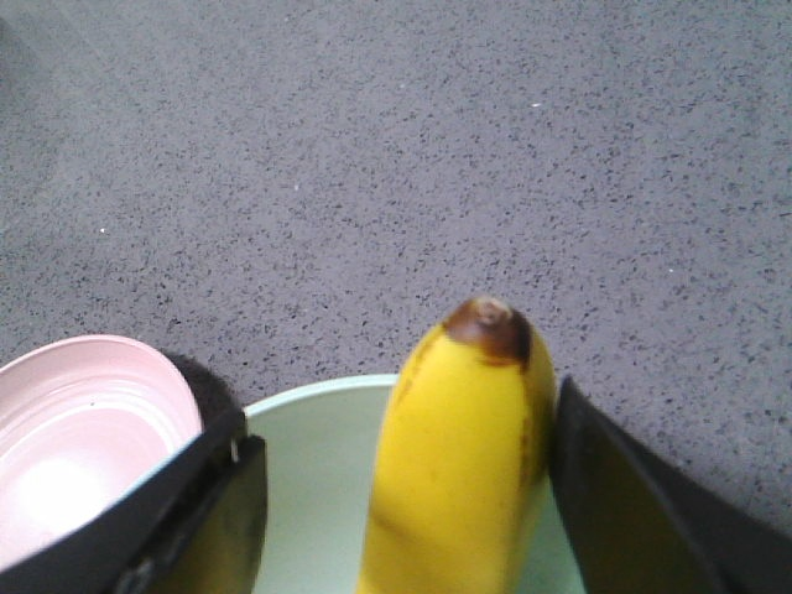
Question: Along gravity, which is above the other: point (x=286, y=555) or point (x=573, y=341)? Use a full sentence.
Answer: Of point (x=286, y=555) and point (x=573, y=341), point (x=286, y=555) is higher.

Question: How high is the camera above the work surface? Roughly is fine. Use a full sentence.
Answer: The lens's height over the work surface is 240 millimeters.

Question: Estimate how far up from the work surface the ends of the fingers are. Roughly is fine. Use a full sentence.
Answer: The tool tip's height over the work surface is 131 millimeters.

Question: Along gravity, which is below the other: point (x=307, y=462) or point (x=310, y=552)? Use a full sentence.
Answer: The one that's lower is point (x=310, y=552).

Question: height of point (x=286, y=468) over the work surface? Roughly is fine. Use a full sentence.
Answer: Point (x=286, y=468) is 69 millimeters above the work surface.

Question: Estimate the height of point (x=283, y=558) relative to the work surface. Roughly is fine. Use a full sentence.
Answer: Relative to the work surface, the height of point (x=283, y=558) is 38 millimeters.

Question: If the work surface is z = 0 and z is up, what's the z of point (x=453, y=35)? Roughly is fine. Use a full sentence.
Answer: Point (x=453, y=35) is 0 millimeters above the work surface.

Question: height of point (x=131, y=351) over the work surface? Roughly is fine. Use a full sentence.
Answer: Point (x=131, y=351) is 25 millimeters above the work surface.

